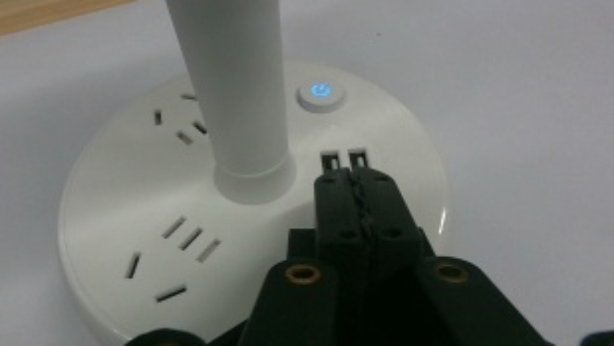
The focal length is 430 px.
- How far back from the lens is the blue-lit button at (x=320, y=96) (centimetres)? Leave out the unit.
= 14.7
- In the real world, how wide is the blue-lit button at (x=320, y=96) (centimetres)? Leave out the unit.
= 1.6
